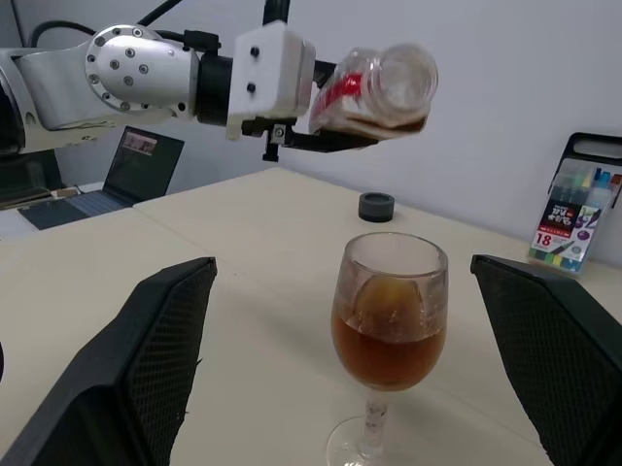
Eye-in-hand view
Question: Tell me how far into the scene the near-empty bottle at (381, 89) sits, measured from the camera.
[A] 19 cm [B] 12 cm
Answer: A

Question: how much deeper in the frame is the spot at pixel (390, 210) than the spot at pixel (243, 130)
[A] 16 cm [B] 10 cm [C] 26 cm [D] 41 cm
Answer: D

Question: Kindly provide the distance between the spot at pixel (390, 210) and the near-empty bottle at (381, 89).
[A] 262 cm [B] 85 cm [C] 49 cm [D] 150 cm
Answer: C

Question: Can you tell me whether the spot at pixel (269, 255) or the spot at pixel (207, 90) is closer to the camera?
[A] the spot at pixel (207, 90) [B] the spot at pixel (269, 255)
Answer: A

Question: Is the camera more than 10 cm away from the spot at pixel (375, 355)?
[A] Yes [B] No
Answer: A

